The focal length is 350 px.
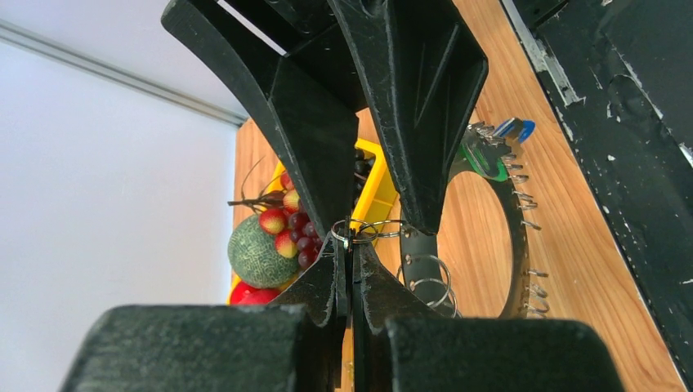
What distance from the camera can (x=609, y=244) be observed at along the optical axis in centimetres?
28.0

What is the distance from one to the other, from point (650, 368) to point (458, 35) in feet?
0.895

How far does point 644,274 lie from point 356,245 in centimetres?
25.4

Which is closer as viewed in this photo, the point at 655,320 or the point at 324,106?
the point at 324,106

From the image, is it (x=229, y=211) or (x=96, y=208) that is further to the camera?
(x=229, y=211)

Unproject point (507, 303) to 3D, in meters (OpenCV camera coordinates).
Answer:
(0.144, 0.097, 0.328)

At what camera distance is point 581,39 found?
32.9 cm

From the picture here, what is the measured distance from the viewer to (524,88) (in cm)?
36.4

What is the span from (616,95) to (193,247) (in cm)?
78.5

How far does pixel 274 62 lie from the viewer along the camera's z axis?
15.5cm

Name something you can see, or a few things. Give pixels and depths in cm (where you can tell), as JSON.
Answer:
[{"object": "table", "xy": [572, 269], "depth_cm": 29.6}, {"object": "small split ring", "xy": [343, 233]}]

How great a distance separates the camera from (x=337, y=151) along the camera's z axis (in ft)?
0.570

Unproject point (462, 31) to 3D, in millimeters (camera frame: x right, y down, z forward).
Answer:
(41, -63, 133)

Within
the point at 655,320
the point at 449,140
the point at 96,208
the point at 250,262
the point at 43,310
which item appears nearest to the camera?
the point at 449,140

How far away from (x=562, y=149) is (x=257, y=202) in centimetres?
38.9

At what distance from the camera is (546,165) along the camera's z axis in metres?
0.331

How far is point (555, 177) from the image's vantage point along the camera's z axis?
1.058 ft

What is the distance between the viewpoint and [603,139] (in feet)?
0.979
